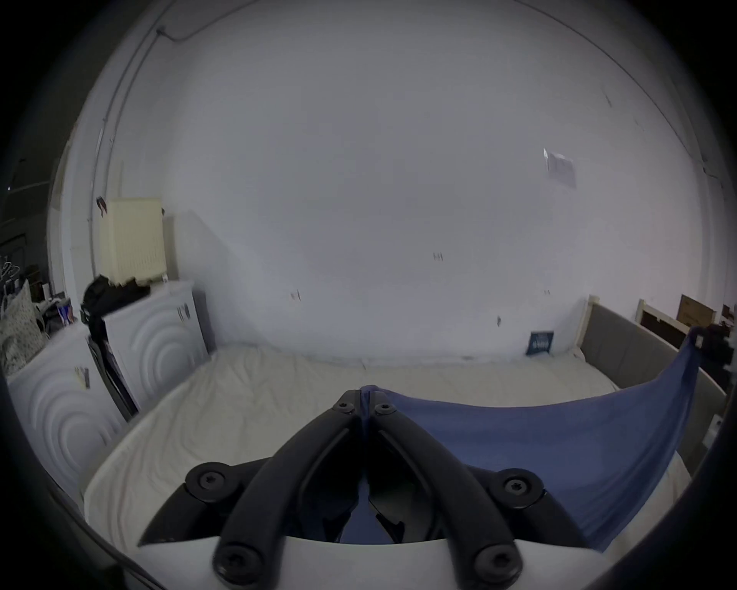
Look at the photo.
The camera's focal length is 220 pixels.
* **3D dist pixel x=209, y=254 to pixel x=256, y=397 (inches):** 33.2
* **viewer distance to pixel x=187, y=310 (inches):** 35.1
* **camera-to-pixel x=232, y=159 distance (inches):** 32.9
* **pixel x=256, y=397 distance to camera (inches):** 26.0
* **pixel x=209, y=254 distance to camera (inches):** 39.5
* **Euclidean pixel x=187, y=310–pixel x=322, y=162 (inches):** 39.5
